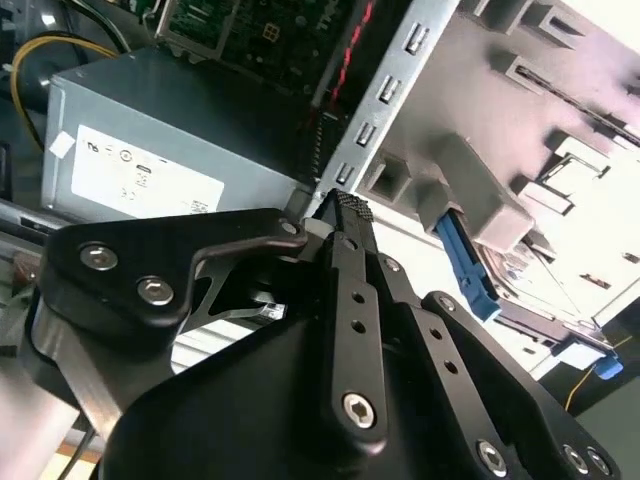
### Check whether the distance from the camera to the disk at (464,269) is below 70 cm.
Yes.

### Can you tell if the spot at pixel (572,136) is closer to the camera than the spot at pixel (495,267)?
No.

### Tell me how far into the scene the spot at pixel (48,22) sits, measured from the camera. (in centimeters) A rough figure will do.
31 cm.

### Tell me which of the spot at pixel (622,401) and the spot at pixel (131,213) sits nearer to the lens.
The spot at pixel (131,213).

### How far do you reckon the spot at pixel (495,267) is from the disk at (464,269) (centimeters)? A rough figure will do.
2 cm.

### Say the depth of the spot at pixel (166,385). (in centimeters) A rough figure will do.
6 cm.

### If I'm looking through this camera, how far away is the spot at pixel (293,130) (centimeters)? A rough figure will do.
27 cm.

